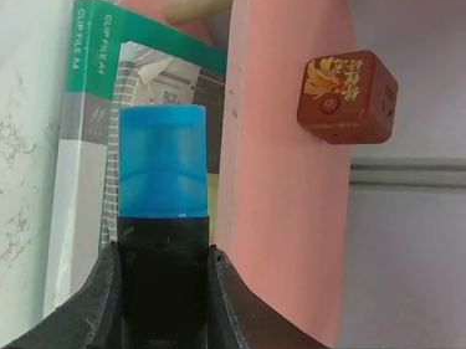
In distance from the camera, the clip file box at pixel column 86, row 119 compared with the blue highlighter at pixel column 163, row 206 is farther.
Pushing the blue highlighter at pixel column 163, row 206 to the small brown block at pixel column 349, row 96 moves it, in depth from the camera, farther
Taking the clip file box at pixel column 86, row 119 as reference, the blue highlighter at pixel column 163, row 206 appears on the right side in the photo.
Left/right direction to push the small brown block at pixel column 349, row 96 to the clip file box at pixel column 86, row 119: left.
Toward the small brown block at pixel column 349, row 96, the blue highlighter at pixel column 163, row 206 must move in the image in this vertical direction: up.
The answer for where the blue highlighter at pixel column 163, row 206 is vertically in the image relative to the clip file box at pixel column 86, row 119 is down.
